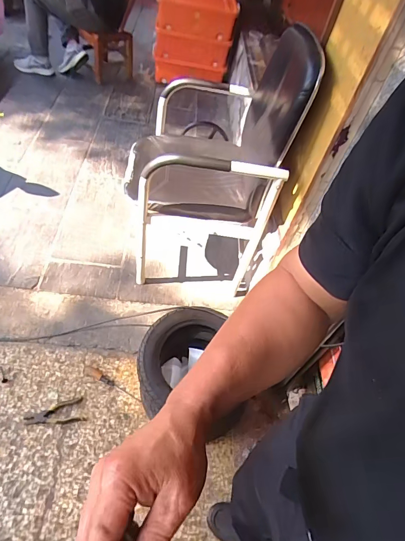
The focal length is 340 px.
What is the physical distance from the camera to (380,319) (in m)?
0.24

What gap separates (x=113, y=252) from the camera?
1.50 metres

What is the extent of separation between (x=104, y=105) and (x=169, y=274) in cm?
121.9

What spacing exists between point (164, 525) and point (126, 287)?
45.84 inches

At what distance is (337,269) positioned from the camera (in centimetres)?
28.8

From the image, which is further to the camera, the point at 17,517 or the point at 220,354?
the point at 17,517

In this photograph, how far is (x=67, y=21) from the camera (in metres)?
1.92

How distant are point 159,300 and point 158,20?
1.57m

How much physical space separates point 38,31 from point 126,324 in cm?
188.7

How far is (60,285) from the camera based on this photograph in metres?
1.31

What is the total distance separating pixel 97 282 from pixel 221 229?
1.777 feet

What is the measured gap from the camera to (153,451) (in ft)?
0.82

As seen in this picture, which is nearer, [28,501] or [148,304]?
[28,501]

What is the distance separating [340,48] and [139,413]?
1.24m

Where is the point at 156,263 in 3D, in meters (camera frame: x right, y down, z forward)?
(-0.193, -0.030, 1.433)

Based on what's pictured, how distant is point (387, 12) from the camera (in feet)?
2.31

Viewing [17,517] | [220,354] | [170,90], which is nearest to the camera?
[220,354]

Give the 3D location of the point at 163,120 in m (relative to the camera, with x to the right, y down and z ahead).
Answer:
(-0.155, -0.589, 1.352)

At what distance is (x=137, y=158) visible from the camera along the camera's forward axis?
1.28m

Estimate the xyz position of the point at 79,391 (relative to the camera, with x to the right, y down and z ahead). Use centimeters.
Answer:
(-42.4, 41.7, 118.7)

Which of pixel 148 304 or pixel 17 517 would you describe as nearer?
pixel 17 517

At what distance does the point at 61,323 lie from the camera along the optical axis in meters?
1.27

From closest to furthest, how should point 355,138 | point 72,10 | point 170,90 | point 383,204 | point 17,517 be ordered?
point 383,204
point 355,138
point 17,517
point 170,90
point 72,10
